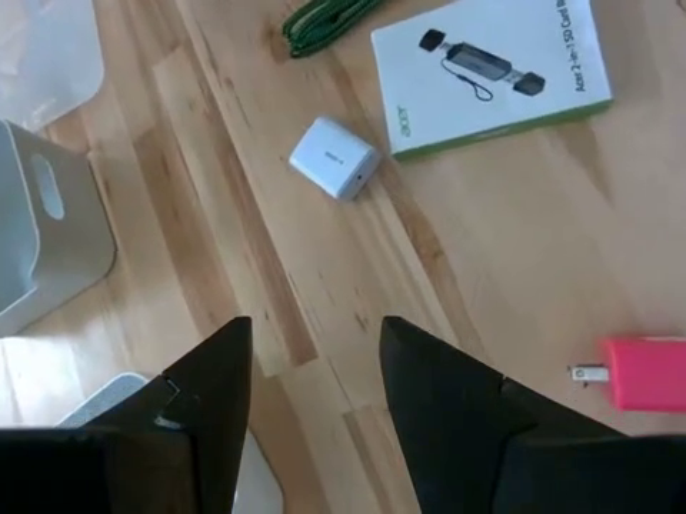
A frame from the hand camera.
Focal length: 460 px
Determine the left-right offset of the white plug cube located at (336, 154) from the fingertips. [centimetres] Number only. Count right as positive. 2.2
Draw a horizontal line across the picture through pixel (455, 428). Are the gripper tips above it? yes
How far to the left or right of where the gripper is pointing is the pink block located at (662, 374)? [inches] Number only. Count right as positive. 6.6
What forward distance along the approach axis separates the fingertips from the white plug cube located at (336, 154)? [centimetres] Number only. 19.8
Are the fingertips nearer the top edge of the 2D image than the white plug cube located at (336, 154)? no
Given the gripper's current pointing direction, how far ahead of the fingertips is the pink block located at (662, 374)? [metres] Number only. 0.088
